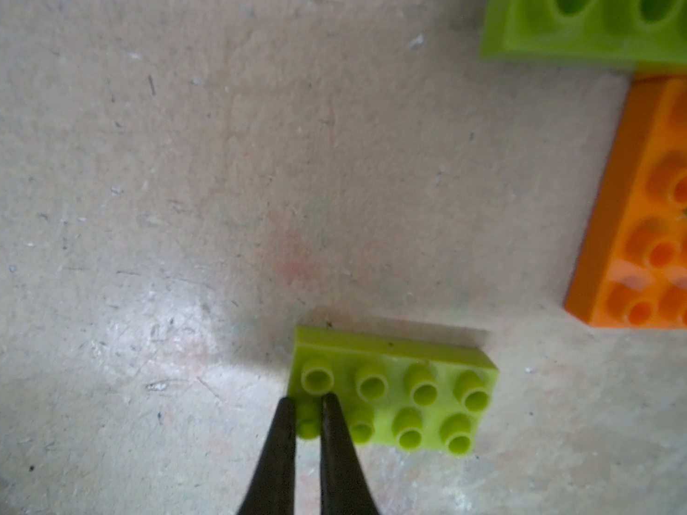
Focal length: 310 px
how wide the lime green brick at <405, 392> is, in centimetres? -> 3.2 centimetres.
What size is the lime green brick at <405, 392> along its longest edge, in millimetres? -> 60 millimetres.
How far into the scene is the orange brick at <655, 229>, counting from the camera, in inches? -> 3.3 inches.
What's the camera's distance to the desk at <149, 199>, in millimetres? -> 86 millimetres.
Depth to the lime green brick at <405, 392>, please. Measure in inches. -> 3.7 inches.
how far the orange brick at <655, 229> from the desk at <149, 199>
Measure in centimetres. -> 13.6 centimetres.
